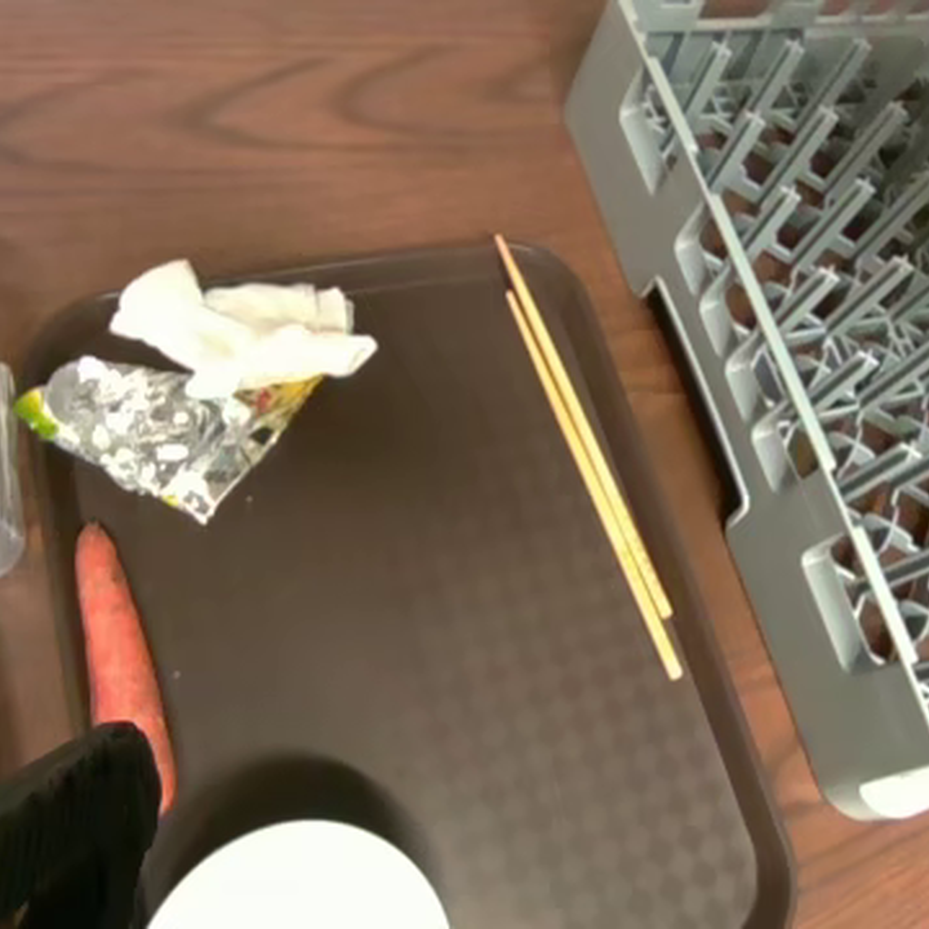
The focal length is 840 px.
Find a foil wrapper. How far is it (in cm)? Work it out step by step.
Position in the image: (174, 442)
Endpoints: (156, 497), (169, 373)
Apparent span = √((169 - 156)² + (497 - 373)²) = 125 px
Actual span ≈ 6.1 cm
Depth = focal length × actual span / apparent span = 840 × 6.1 / 125 = 41.0 cm
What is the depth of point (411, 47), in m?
0.556
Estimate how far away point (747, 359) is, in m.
0.448
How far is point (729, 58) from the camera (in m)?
0.543
